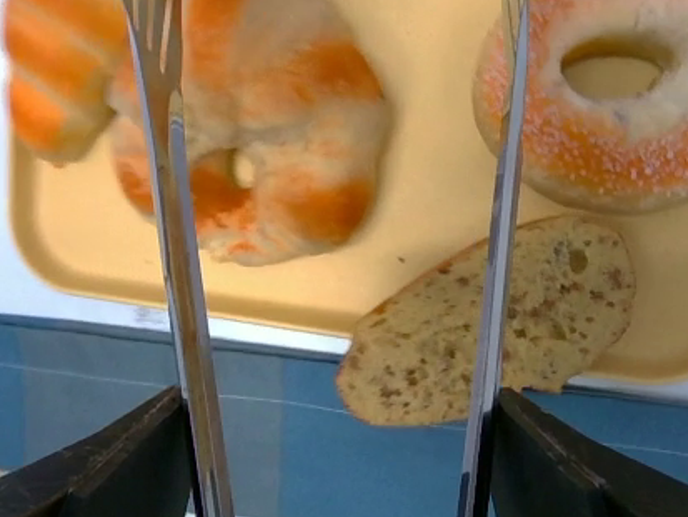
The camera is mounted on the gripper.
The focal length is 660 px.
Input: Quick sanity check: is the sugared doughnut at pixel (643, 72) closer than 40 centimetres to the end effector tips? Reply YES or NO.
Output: YES.
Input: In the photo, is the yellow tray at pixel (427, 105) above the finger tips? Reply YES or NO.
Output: YES.
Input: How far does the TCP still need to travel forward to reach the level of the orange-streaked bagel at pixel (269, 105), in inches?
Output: 5 inches.
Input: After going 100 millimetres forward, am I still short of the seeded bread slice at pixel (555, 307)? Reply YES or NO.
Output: NO.
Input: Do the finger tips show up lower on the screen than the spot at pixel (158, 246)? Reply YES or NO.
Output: YES.
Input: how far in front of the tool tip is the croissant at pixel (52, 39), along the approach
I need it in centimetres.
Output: 15 centimetres.
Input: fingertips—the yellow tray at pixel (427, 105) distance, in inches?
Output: 6 inches.
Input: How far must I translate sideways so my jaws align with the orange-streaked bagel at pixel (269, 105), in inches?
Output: Left: 1 inch.
